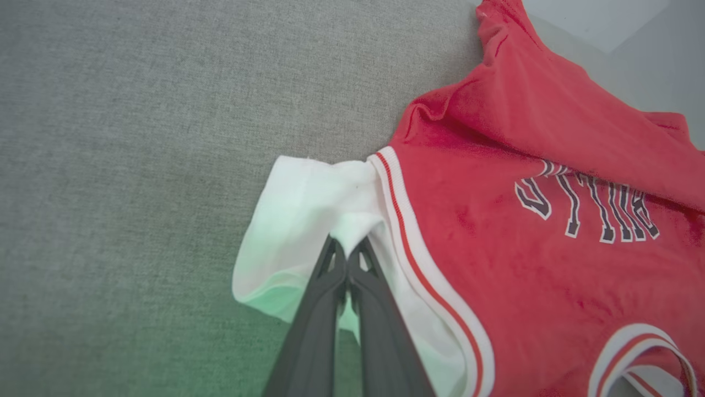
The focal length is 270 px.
Depth of the surface at (174,74) from the viewer, in inches? Write numbers in words. Answer: five inches
What's the z-distance of the surface at (513,305) from the camera, in inches? Write numbers in words. Answer: five inches
quick check: the surface at (347,42) or the surface at (239,374) closer to cam? Answer: the surface at (239,374)
whats closer to the camera the surface at (256,359) or the surface at (572,51) Answer: the surface at (256,359)
depth from camera for the surface at (160,115)
Answer in inches. Write numbers in words. Answer: five inches
What is the distance between the surface at (160,115) and the surface at (513,305), measured point to point, in inches? Write numbers in words. Answer: eight inches
dist the surface at (347,42) to the surface at (174,74), in inches? Write numbers in words. Answer: four inches
